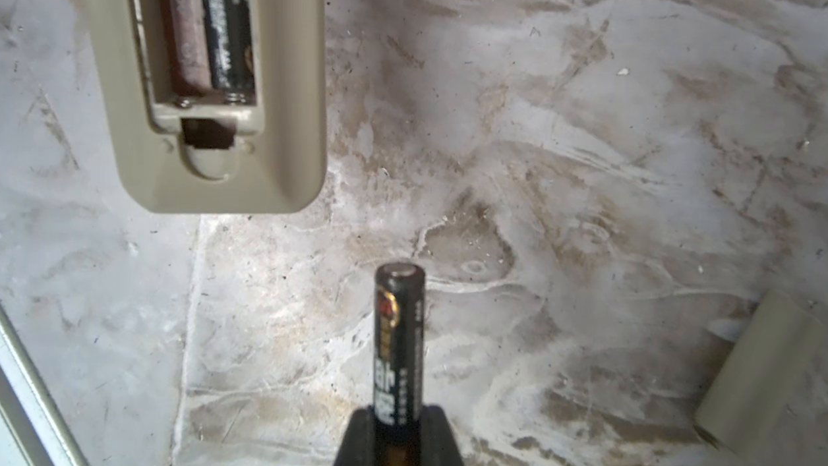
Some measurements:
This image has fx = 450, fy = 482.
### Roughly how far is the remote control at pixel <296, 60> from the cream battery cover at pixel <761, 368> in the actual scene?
18.8 centimeters

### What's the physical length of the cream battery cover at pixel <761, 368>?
5.9 centimeters

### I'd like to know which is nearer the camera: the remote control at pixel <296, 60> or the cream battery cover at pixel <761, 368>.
the remote control

